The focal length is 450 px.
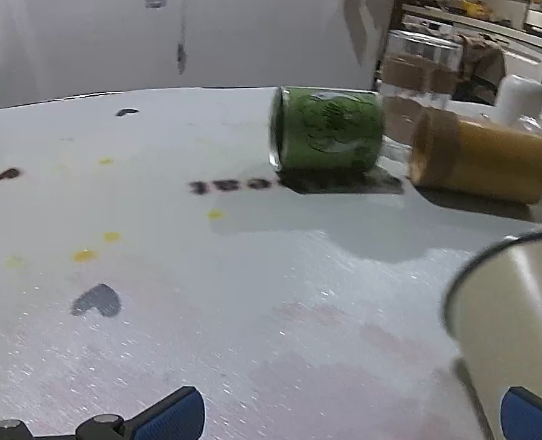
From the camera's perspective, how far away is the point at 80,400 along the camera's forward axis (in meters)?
0.174

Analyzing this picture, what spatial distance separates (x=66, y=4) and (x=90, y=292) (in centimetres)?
110.4

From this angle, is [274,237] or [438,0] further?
[438,0]

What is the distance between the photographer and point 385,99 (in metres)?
0.426

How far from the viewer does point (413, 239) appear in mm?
306

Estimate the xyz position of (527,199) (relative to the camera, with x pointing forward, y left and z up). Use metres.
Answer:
(0.360, -0.228, 0.025)

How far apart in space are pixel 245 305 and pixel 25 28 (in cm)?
118.2

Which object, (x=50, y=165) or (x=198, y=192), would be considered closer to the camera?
(x=198, y=192)

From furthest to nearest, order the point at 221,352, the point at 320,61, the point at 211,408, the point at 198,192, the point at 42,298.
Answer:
the point at 320,61 → the point at 198,192 → the point at 42,298 → the point at 221,352 → the point at 211,408

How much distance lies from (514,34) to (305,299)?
2.395 meters

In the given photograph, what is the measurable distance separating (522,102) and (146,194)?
43.4 cm

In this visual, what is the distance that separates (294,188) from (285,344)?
6.83 inches

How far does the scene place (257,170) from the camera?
39.1 centimetres

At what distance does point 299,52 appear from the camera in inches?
48.67

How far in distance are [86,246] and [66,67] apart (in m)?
1.040

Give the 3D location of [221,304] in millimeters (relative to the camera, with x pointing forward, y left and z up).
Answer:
(236, 27, -44)

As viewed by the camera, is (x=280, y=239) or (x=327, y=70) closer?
(x=280, y=239)

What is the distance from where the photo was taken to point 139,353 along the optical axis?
0.659ft

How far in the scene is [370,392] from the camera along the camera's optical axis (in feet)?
0.610

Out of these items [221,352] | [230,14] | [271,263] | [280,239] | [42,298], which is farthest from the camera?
[230,14]

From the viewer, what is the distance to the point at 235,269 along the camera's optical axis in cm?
26.3

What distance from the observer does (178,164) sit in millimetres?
395

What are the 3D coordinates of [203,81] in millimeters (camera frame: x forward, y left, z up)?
(1223, 199, 390)
